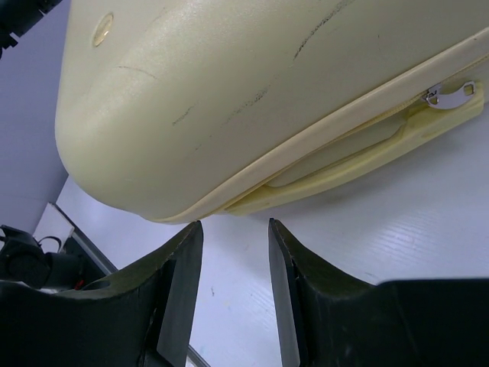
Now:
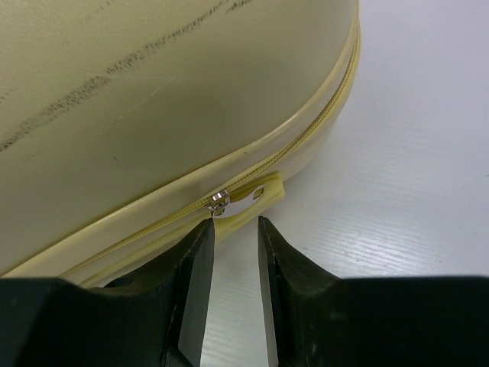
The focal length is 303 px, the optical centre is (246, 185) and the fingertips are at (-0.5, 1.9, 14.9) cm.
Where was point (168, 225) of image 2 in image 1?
[392, 116]
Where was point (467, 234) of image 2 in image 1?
out of view
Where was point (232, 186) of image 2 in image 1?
[455, 75]
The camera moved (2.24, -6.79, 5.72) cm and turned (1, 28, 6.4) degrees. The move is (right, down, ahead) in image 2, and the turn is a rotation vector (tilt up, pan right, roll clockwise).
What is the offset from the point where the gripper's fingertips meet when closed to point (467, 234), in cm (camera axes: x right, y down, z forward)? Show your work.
In image 1: out of view, so can't triangulate
Depth ≈ 22.3 cm
Right of the camera ≈ 16.6 cm
Down from the camera ≈ 3.6 cm
From the fingertips = (right, down, depth) - fingertips = (16.6, 3.6, 22.3) - (-0.5, 1.9, 14.9) = (17.1, 1.7, 7.4) cm
Would the fingertips close on that exact spot? no
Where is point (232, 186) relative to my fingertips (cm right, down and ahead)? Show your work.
In image 1: (455, 75)
Lens distortion: small
Corrected for the turn = (455, 75) rotated by (-1, -28, -6.4) degrees = (270, 87)
Disparity in y = 87 - 186 = -99 px
Pixels from centre = 87 - 185 = -98 px
Depth = (focal length · move down - pixels from centre · move ahead) / disparity = (303 · (-6.79) - (-98) · 5.72) / (-99) = (-2057.37 - (-560.56)) / (-99) = -1496.81 / (-99) = 15.1 cm
Right of the camera = (x - centre x) · depth / focal length = (232 - 246) · 15.1 / 303 = -0.7 cm
Down from the camera = (y - centre y) · depth / focal length = (186 - 185) · 15.1 / 303 = 0.0 cm
From the fingertips = (right, down, depth) - fingertips = (-0.7, 0.0, 15.1) - (-0.5, 1.9, 14.9) = (-0.2, -1.9, 0.2) cm
Would the fingertips close on that exact spot? no
